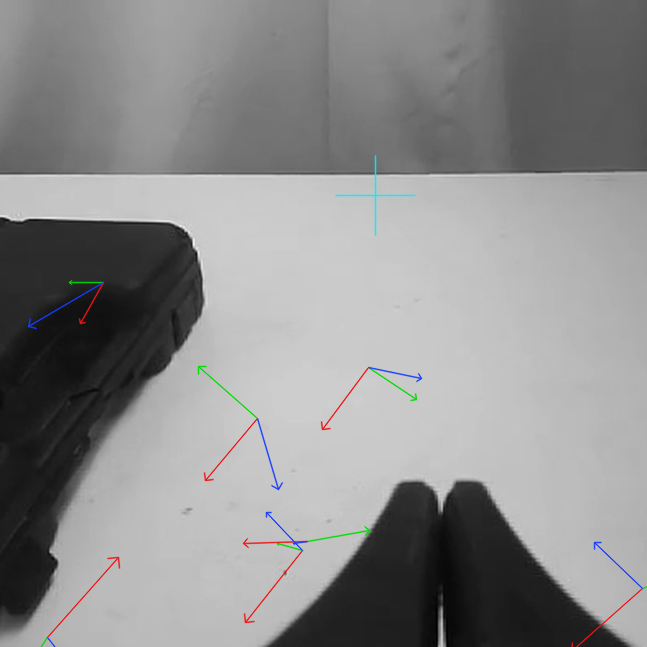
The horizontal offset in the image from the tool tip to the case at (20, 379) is 19 cm left.
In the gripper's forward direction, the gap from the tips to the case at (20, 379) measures 25 cm.
